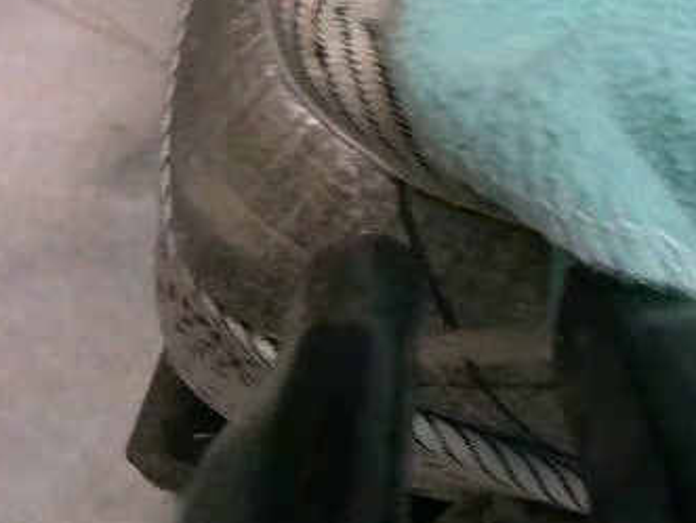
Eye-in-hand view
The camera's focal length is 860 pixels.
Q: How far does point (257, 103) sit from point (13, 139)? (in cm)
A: Best guess: 49.0 cm.
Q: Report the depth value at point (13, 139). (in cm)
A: Depth: 58.7 cm.
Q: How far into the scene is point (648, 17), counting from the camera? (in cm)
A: I'd estimate 9.6 cm.
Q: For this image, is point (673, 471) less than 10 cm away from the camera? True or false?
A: true
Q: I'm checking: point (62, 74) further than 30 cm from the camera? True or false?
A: true
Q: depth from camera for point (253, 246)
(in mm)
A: Point (253, 246) sits about 159 mm away.
